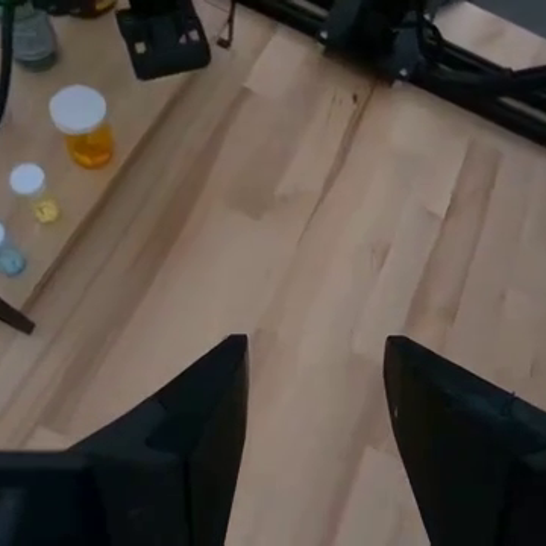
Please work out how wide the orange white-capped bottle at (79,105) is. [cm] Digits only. 3.7
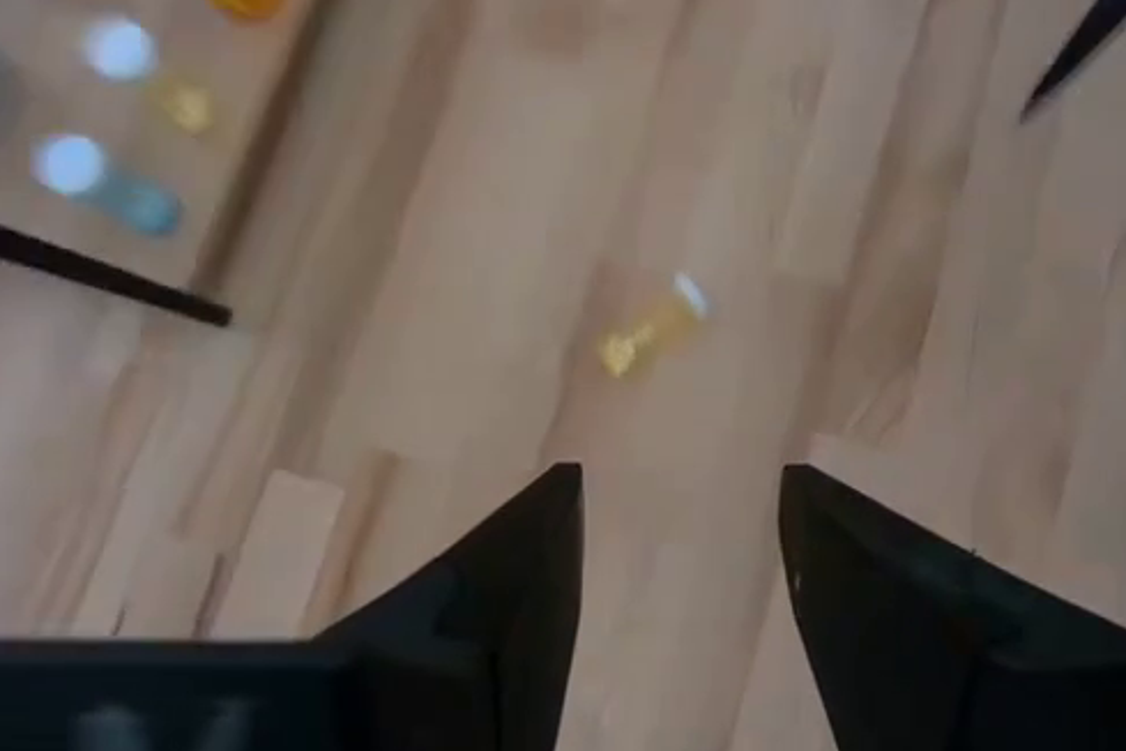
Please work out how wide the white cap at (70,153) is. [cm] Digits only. 3.0
